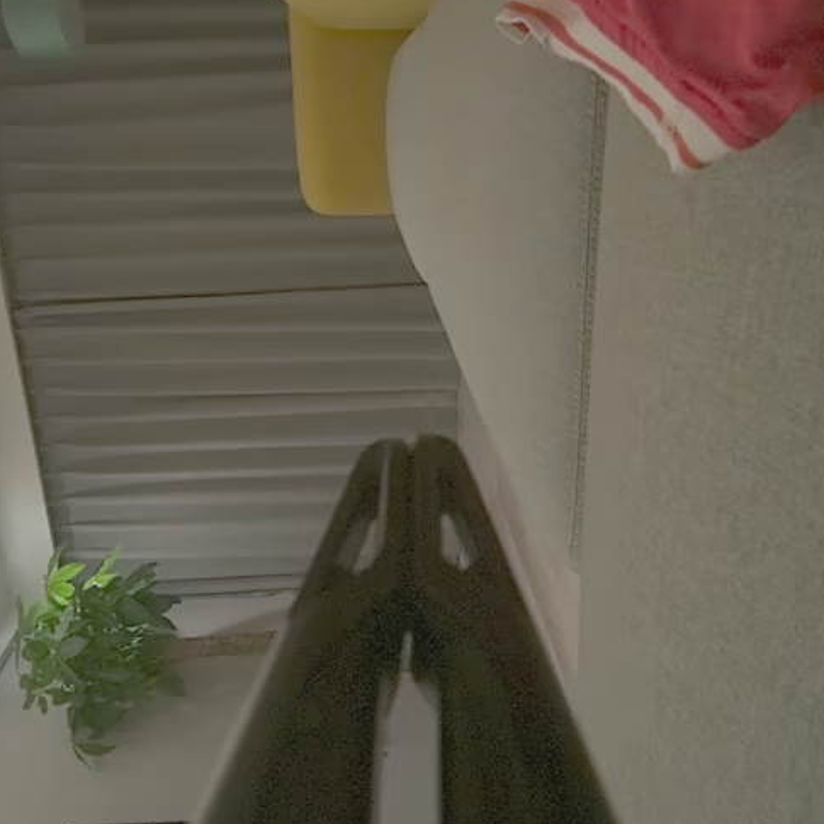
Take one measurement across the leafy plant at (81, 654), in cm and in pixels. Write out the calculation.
Physical size ≈ 69.5 cm
Opposite edges: (24, 700), (158, 593)
Apparent size = √((158 − 24)² + (700 − 593)²) = 171 px
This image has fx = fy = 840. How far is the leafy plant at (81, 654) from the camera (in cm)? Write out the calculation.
Depth = focal length × physical size ÷ apparent size = 840 × 69.5 ÷ 171 = 341.4 cm
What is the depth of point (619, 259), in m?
0.355
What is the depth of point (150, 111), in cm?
354.1
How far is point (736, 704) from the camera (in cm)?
24.2
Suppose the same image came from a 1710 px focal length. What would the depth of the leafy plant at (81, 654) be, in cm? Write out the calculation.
Depth = focal length × physical size ÷ apparent size = 1710 × 69.5 ÷ 171 = 695.0 cm
